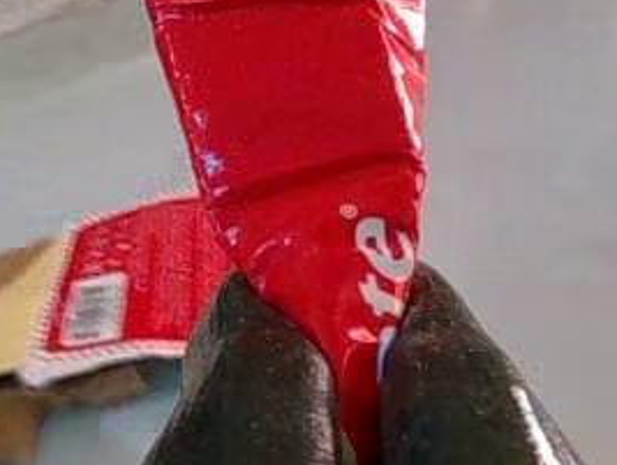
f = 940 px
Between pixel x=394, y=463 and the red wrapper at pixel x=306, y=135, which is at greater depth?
The red wrapper at pixel x=306, y=135.

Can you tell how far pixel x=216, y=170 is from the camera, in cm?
9.6 cm.

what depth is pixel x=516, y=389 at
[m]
0.071 m.

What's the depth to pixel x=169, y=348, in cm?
27.1 cm.

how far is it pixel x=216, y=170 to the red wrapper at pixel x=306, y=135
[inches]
0.4 in.

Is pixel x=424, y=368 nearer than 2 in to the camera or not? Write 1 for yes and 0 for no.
0

